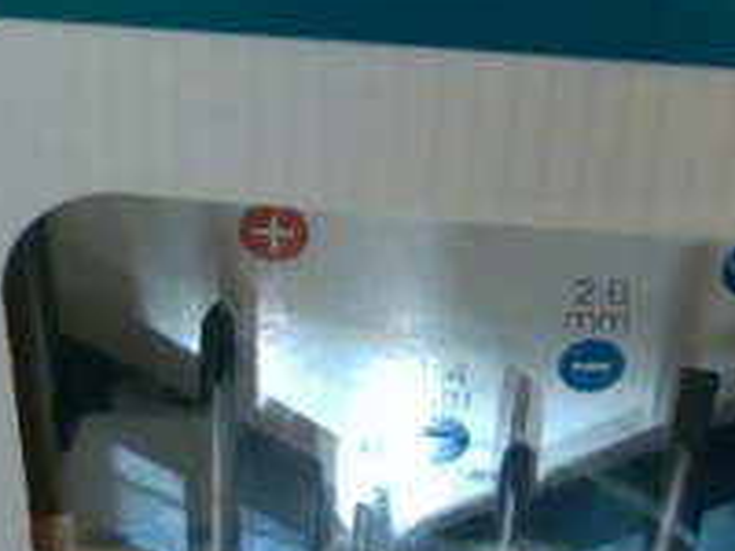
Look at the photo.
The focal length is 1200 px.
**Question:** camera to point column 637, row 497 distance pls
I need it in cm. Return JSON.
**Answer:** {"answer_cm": 7.0}

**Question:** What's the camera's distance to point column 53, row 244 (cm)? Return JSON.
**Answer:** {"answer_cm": 6.4}

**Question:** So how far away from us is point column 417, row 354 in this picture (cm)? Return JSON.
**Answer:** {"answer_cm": 6.6}

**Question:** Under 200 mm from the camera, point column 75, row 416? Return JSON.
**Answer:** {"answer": true}

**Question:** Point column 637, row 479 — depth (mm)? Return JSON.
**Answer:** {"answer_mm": 69}

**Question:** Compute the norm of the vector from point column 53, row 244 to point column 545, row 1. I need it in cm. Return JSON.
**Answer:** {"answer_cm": 2.9}

